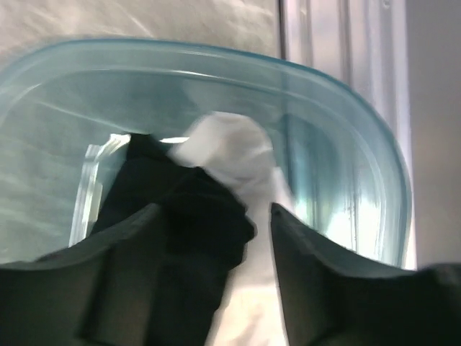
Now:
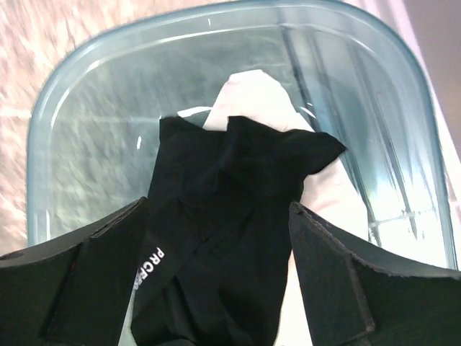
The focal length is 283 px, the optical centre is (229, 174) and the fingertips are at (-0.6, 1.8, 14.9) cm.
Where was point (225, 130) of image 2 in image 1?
[192, 166]
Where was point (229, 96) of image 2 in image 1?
[208, 133]
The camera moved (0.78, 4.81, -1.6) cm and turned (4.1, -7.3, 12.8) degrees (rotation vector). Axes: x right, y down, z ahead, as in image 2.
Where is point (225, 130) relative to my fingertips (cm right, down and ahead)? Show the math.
Match in image 1: (192, 166)
Lens distortion: small
Corrected for the turn = (192, 166) rotated by (-4.1, 7.3, -12.8) degrees = (229, 190)
Parallax in y = 190 − 130 = 60 px
Pixels from centre = 190 − 174 = 16 px
Depth = (focal length × move down − pixels from centre × move ahead) ÷ parallax = (283 × 4.81 − 16 × (-1.6)) ÷ 60 = (1361.23 − (-25.6)) ÷ 60 = 1386.83 ÷ 60 = 23.1 cm
Right of the camera = (x − centre x) × depth ÷ focal length = (225 − 229) × 23.1 ÷ 283 = -0.3 cm
Down from the camera = (y − centre y) × depth ÷ focal length = (130 − 174) × 23.1 ÷ 283 = -3.6 cm
From the fingertips = (right, down, depth) − fingertips = (-0.3, -3.6, 23.1) − (-0.6, 1.8, 14.9) = (0.3, -5.4, 8.2) cm
Between the fingers? no
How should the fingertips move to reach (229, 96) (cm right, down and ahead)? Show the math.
Match in image 1: (208, 133)
Lens distortion: small
Corrected for the turn = (208, 133) rotated by (-4.1, 7.3, -12.8) degrees = (238, 155)
Parallax in y = 155 − 96 = 59 px
Pixels from centre = 155 − 174 = -19 px
Depth = (focal length × move down − pixels from centre × move ahead) ÷ parallax = (283 × 4.81 − (-19) × (-1.6)) ÷ 59 = (1361.23 − 30.4) ÷ 59 = 1330.83 ÷ 59 = 22.6 cm
Right of the camera = (x − centre x) × depth ÷ focal length = (229 − 229) × 22.6 ÷ 283 = 0.0 cm
Down from the camera = (y − centre y) × depth ÷ focal length = (96 − 174) × 22.6 ÷ 283 = -6.2 cm
From the fingertips = (right, down, depth) − fingertips = (0.0, -6.2, 22.6) − (-0.6, 1.8, 14.9) = (0.6, -8.0, 7.7) cm
Between the fingers? no
